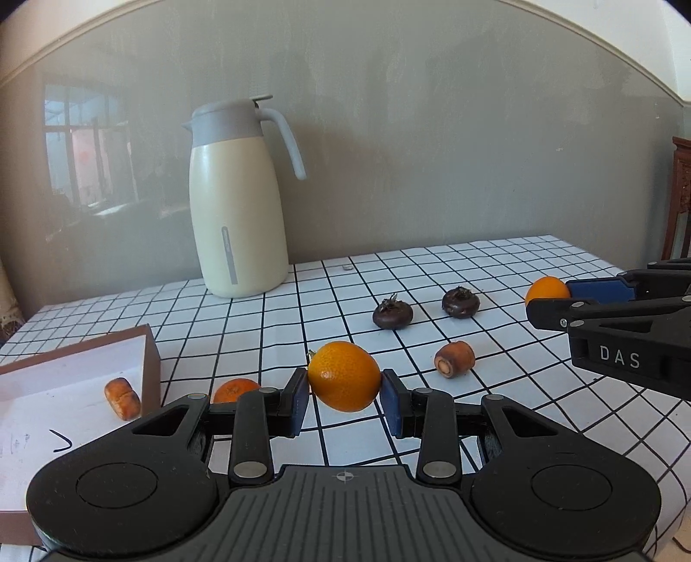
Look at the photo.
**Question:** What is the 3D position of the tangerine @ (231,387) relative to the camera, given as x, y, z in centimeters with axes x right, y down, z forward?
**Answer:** [-8.4, 6.6, 22.3]

